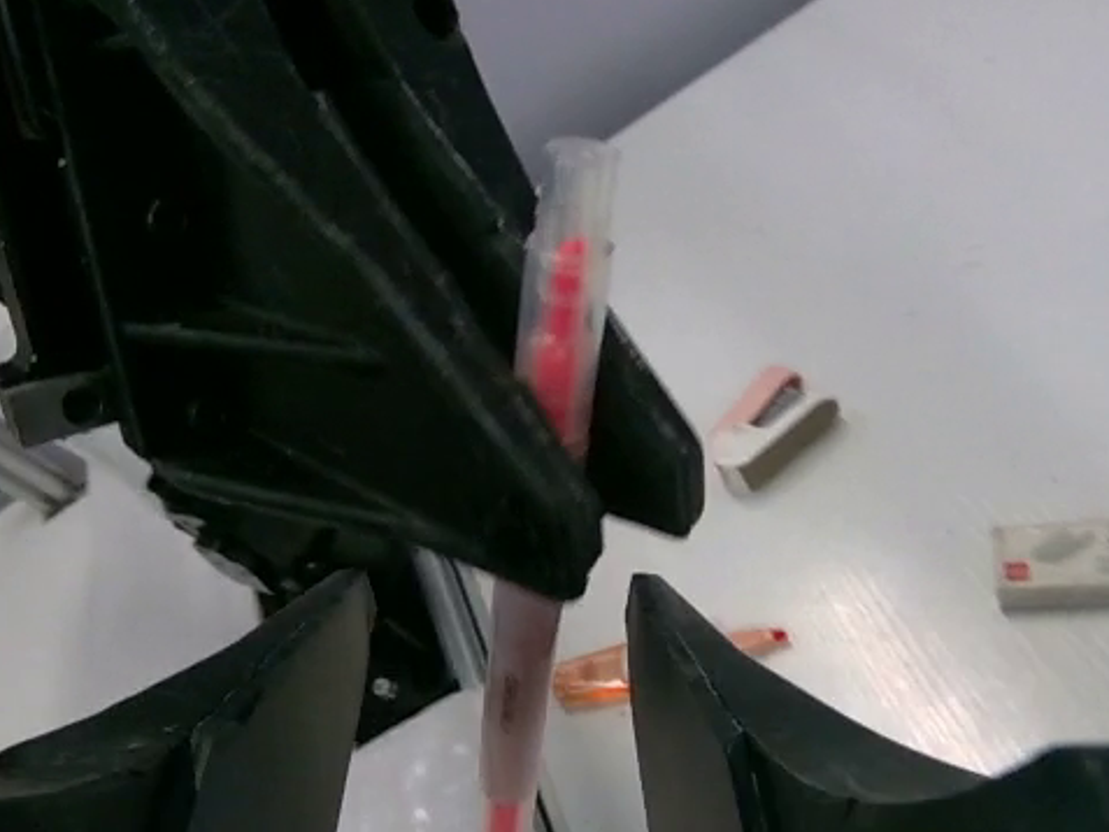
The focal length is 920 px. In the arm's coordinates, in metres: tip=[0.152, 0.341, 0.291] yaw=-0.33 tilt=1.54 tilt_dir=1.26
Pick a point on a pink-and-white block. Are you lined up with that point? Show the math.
Pink-and-white block: pixel (775, 426)
Where the gripper would land if lowered vertically: (493, 593)
Error right in the image ≈ 0.014 m
Error up in the image ≈ 0.214 m
Image right, in the arm's axes = (cos(yaw), sin(yaw)) = (cos(-0.33), sin(-0.33)) = (0.946, -0.324)
Image up, in the arm's axes = (-sin(yaw), cos(yaw)) = (0.324, 0.946)
Move = error right × image right + error up × image up = 0.014 × (0.946, -0.324) + 0.214 × (0.324, 0.946) = (0.083, 0.198) m
New position = tip + move = (0.152, 0.341) + (0.083, 0.198) = (0.235, 0.539) m
Distance to move = √(0.083² + 0.198²) = 0.215 m
Lined up (within 0.02 m)? 0.215 ≥ 0.02, so no
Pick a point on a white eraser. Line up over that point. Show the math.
White eraser: pixel (1077, 558)
Where the gripper would land if lowered vertically: (493, 593)
Error right in the image ≈ 0.116 m
Error up in the image ≈ 0.118 m
Image right, in the arm's axes = (cos(yaw), sin(yaw)) = (cos(-0.33), sin(-0.33)) = (0.946, -0.324)
Image up, in the arm's axes = (-sin(yaw), cos(yaw)) = (0.324, 0.946)
Move = error right × image right + error up × image up = 0.116 × (0.946, -0.324) + 0.118 × (0.324, 0.946) = (0.148, 0.074) m
New position = tip + move = (0.152, 0.341) + (0.148, 0.074) = (0.300, 0.415) m
Distance to move = √(0.148² + 0.074²) = 0.165 m
Lined up before moving (within 0.02 m)? 0.165 ≥ 0.02, so no
